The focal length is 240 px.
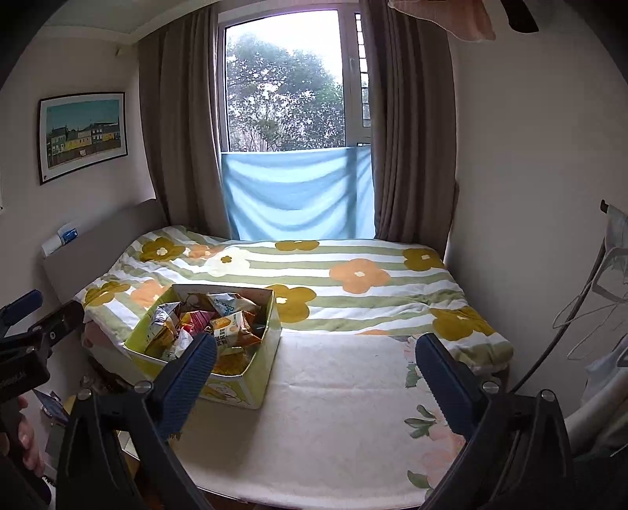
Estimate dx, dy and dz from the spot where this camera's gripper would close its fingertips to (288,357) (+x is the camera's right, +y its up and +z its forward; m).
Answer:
(-0.060, -0.168, 0.400)

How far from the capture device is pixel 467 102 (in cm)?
87.5

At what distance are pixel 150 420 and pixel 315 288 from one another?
103.5cm

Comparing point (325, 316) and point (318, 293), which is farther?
point (318, 293)

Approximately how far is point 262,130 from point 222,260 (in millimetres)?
952

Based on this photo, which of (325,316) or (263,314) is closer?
(263,314)

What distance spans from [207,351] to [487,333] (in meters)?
0.848

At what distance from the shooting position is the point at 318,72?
1.236 metres

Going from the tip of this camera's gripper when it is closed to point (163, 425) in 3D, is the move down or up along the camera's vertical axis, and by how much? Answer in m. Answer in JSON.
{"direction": "down", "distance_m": 0.019}

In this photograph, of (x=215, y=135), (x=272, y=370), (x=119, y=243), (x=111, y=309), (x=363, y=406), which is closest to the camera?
(x=363, y=406)

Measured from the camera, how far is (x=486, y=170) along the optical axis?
87.2 cm

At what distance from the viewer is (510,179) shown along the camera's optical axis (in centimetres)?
69.5

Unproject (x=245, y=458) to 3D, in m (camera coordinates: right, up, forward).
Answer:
(-0.120, -0.329, 0.310)

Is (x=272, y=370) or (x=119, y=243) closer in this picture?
(x=272, y=370)

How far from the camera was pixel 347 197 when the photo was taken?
63.54 inches

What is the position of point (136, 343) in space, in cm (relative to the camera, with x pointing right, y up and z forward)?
(-39.9, -16.9, 41.2)

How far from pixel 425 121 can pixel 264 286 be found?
1308mm

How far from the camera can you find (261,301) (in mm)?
565

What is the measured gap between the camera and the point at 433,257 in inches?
48.35

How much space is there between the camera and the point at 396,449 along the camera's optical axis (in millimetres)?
314

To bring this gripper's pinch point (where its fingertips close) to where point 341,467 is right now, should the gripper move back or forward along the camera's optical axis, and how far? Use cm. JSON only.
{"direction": "forward", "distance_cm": 16.7}

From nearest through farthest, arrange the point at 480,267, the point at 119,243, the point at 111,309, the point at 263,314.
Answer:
the point at 263,314 < the point at 111,309 < the point at 480,267 < the point at 119,243

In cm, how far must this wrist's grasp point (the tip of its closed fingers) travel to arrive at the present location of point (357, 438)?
34.8

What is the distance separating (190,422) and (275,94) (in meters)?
1.802

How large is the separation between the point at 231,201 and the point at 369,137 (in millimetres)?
1097

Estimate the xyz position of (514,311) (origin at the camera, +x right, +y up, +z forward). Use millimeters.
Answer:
(800, -172, 702)

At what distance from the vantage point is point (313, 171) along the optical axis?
155.1cm
